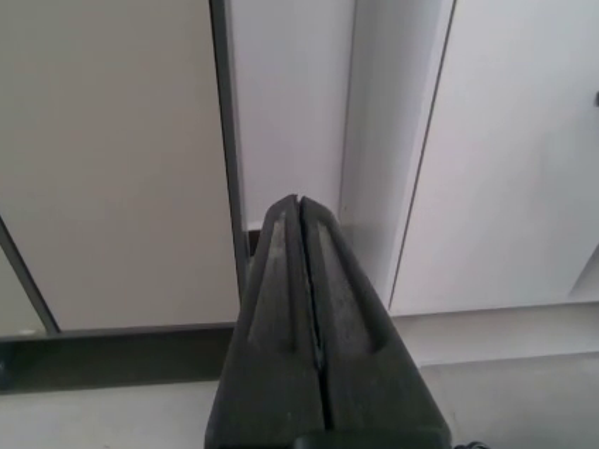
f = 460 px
Which is further off, point [10, 338] or point [464, 360]?
=> My answer is point [464, 360].
Compare point [130, 143] with point [543, 364]: which one is closer to the camera?
=> Point [130, 143], I think.
How far off is point [10, 338] from point [153, 85]?
=> I'd say 41.7 centimetres.
Which is farther out, point [478, 383] or point [153, 85]?
=> My answer is point [478, 383].
From this vantage point, how far off is point [517, 436]?
=> 66.6 centimetres or so.
Give an estimate of the distance between point [464, 360] and point [478, 383].
=> Somewhere around 3.8 centimetres.
what's the real distance point [130, 143] to point [543, 364]
=> ~70.7 centimetres
